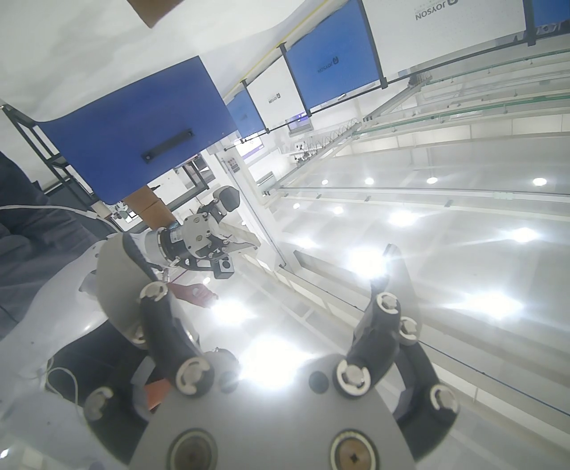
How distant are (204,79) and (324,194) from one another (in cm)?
596.2

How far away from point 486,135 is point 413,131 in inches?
56.40

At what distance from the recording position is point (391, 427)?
5.0cm

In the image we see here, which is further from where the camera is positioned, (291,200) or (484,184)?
(291,200)

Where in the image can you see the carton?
[153,10]

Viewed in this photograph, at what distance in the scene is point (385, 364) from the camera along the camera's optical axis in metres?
0.066

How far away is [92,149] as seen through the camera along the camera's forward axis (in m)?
0.434

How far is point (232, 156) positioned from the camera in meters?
6.223

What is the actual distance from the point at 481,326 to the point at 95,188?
5.078 m

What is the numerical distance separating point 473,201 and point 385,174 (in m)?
2.045

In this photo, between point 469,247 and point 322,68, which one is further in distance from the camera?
point 469,247

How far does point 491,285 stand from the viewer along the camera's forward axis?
3.260m

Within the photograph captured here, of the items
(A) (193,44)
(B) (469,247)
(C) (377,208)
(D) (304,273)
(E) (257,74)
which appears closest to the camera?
(A) (193,44)

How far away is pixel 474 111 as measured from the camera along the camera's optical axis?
3.800m

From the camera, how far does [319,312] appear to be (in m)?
5.757

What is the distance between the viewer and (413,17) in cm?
200.1

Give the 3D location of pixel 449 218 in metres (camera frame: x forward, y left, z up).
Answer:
(3.965, -3.307, 0.308)

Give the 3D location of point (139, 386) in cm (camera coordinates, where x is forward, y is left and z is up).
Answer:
(7.3, 4.9, -5.4)
